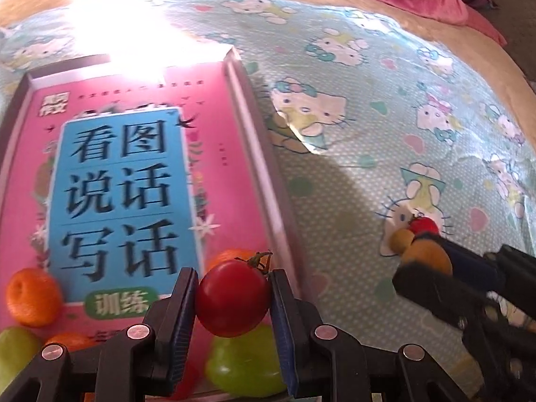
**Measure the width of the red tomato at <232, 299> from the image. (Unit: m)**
Best guess: 0.031 meters.

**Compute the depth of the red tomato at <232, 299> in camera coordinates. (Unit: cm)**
10.3 centimeters from the camera.

